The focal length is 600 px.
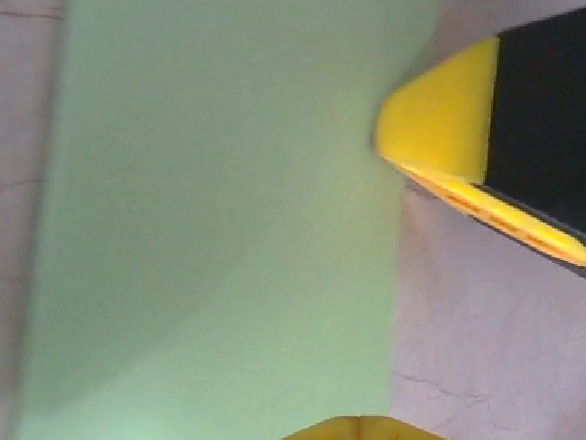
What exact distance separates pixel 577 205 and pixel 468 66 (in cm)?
4.1

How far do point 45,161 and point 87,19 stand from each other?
2.6cm

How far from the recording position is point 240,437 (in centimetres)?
14.8

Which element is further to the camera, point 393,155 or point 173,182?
point 393,155

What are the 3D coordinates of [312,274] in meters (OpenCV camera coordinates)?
(0.005, 0.014, 0.154)

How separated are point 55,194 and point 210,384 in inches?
2.19

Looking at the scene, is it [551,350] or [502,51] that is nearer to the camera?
[502,51]

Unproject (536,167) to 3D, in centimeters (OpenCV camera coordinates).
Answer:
(5.3, -1.1, 12.6)

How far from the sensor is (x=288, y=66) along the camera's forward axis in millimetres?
138

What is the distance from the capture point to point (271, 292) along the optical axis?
14.6cm

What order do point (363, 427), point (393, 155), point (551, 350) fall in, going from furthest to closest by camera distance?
point (551, 350), point (393, 155), point (363, 427)

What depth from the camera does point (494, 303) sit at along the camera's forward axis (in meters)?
0.213

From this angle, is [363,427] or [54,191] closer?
[363,427]

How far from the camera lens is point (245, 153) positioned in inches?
5.30

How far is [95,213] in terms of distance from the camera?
0.116 metres

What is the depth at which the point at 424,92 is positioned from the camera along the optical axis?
14.5 centimetres

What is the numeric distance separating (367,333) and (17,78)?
110 mm

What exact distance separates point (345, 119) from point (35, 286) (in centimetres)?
8.0

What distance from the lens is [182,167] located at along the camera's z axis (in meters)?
0.126

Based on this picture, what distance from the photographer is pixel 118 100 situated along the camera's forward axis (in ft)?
0.378

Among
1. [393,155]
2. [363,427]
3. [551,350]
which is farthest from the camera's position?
[551,350]

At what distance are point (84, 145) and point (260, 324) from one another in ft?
0.193

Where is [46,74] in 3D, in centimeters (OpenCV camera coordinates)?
(-4.2, -2.5, 10.7)
